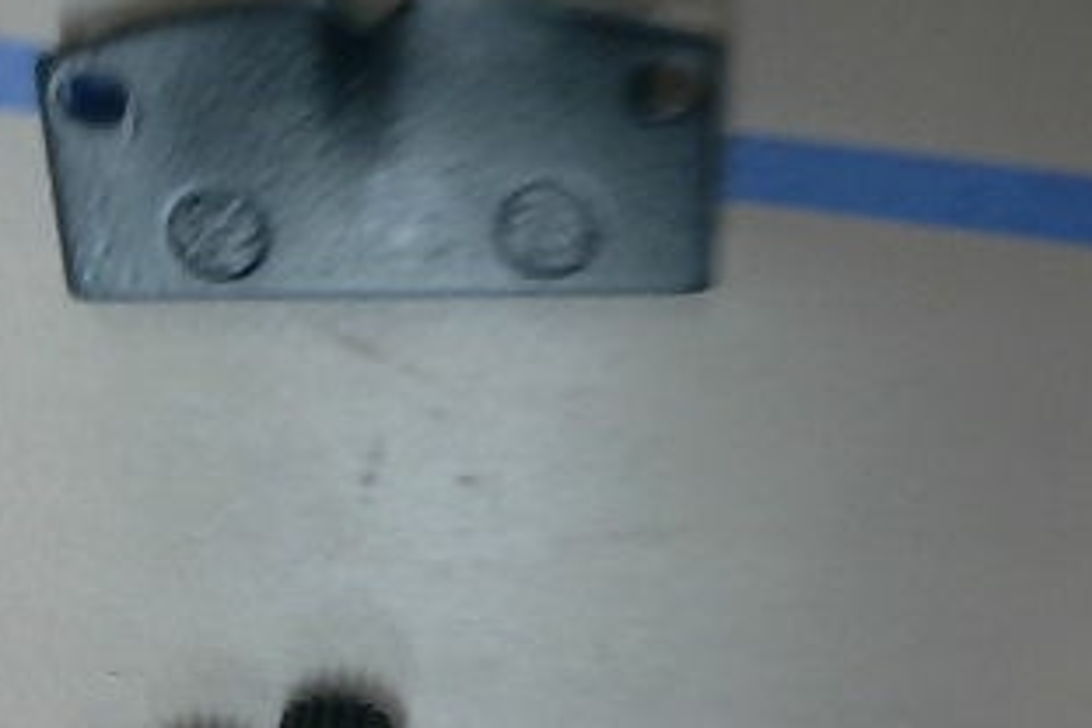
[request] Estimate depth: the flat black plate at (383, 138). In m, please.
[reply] Approx. 0.193 m.
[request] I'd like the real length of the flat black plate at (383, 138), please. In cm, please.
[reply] Approx. 8.0 cm.
